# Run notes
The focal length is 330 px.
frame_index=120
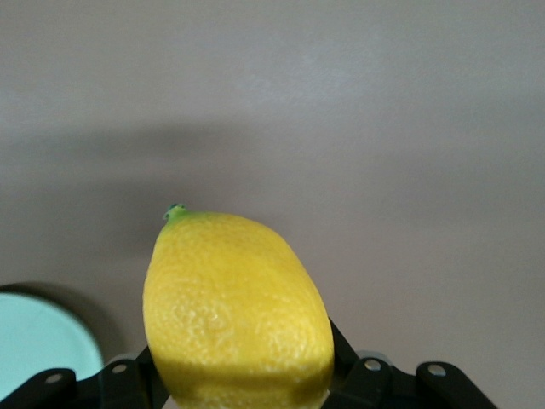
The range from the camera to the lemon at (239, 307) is 0.104 m.
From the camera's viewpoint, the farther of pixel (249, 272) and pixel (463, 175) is pixel (463, 175).
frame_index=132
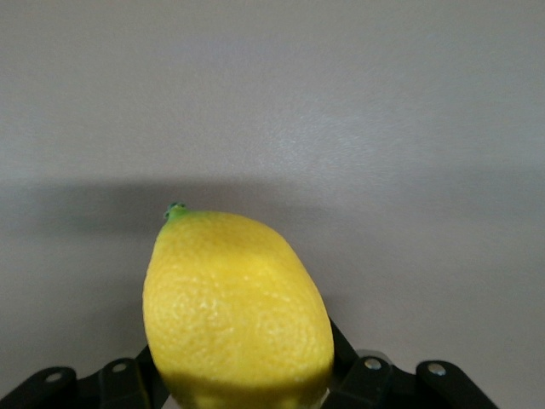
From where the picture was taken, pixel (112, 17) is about 0.163 m away.
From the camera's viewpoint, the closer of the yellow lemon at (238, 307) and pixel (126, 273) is the yellow lemon at (238, 307).
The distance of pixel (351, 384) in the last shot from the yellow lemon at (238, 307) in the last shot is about 0.042 m.
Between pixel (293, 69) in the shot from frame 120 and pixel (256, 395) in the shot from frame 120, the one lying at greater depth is pixel (293, 69) in the shot from frame 120.
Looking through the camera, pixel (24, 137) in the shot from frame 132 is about 0.166 m away.
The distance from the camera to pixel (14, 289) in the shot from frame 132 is 0.174 m.
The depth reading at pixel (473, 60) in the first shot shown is 0.333 m.
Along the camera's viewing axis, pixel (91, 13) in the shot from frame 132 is 0.162 m out.
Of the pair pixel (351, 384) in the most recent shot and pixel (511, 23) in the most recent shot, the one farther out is pixel (511, 23) in the most recent shot.
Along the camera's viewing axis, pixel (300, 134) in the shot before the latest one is 0.340 m out.
